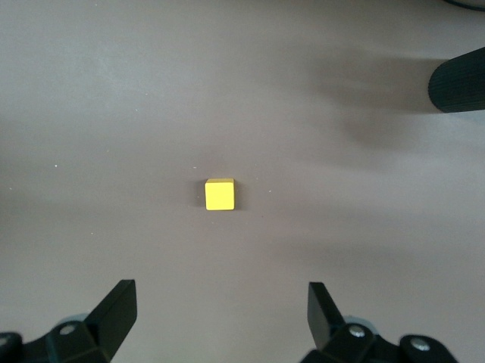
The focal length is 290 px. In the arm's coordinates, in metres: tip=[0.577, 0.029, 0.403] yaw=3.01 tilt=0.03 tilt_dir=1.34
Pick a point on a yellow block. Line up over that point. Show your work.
Yellow block: pixel (220, 189)
Going straight down, the gripper lands at: (237, 183)
Error right in the image ≈ -0.029 m
Error up in the image ≈ -0.003 m
Image right, in the arm's axes = (cos(yaw), sin(yaw)) = (cos(3.01), sin(3.01)) = (-0.991, 0.131)
Image up, in the arm's axes = (-sin(yaw), cos(yaw)) = (-0.131, -0.991)
Move = error right * image right + error up * image up = -0.029 * (-0.991, 0.131) + (-0.003) * (-0.131, -0.991) = (0.029, -0.001) m
Goal = tip + move = (0.577, 0.029) + (0.029, -0.001) = (0.606, 0.028) m
Length of the move = sqrt(0.029^2 + (-0.001)^2) = 0.029 m
Lined up already (within 0.02 m)? 0.029 >= 0.02, so no
